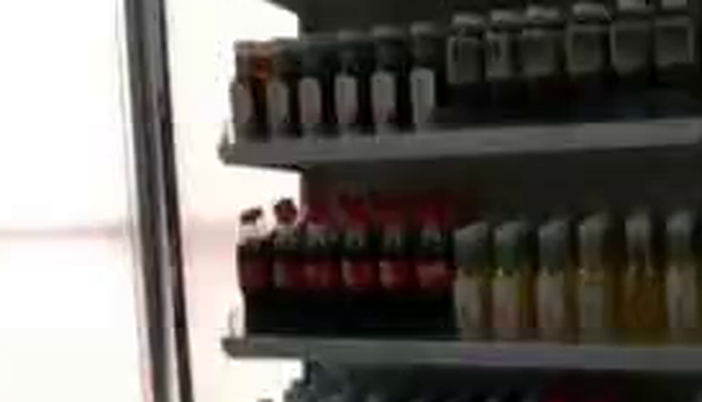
What's the camera's distance to pixel (557, 113) (metres)?
1.42 m
How far from the camera would you say pixel (167, 375) is (metres)?
2.50 m
Measured from the camera, is pixel (83, 390) farther than pixel (667, 172)?
yes
Identify whichever of pixel (570, 170) and pixel (32, 226) lies farther from the camera.
pixel (32, 226)
Along the viewing direction, how far away is pixel (149, 106) (metres)?
2.52 m
how far pixel (570, 170) from pixel (83, 390)
(Unit: metres)
1.74 m
How far is it from pixel (667, 172) over to pixel (149, 106) (metres)?
1.49 m
I'm wondering how far pixel (167, 375) is from pixel (32, 226). (Unit: metres)
0.66 m
